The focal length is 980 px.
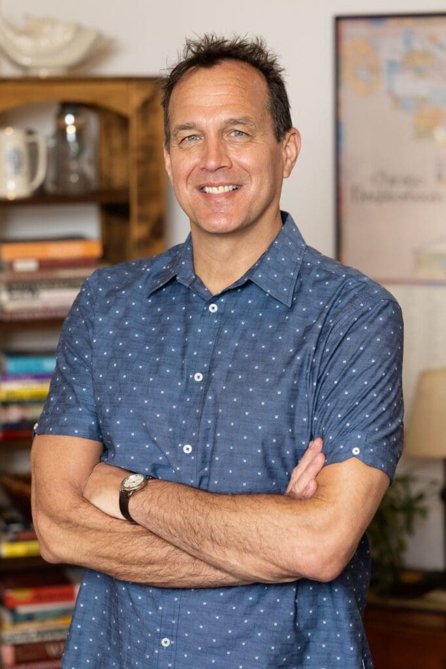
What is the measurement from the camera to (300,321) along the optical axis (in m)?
1.58

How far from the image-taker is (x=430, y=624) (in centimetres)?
276

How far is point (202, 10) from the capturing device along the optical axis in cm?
300

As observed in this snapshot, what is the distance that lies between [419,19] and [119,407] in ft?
6.16

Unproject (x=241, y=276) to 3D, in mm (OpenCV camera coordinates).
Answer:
(31, -99, 1662)

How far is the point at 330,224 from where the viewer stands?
120 inches

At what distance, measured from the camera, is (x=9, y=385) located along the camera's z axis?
278 cm

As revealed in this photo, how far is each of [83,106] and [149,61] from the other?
1.00ft

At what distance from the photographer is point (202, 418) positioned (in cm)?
156

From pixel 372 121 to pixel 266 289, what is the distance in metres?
1.58

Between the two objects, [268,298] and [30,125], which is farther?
[30,125]

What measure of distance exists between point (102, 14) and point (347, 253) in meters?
1.06

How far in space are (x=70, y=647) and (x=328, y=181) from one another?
5.97ft

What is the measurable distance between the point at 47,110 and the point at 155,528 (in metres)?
1.88

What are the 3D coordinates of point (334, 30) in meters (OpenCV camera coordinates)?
(0.34, -0.93, 2.97)

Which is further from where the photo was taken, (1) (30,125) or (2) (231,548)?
(1) (30,125)

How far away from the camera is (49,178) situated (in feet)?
9.58

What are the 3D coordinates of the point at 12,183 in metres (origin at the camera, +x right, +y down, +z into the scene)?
(-0.59, -0.43, 2.75)

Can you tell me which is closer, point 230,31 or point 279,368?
point 279,368

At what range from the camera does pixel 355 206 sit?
3.04 meters

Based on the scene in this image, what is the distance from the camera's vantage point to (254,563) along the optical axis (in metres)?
1.42
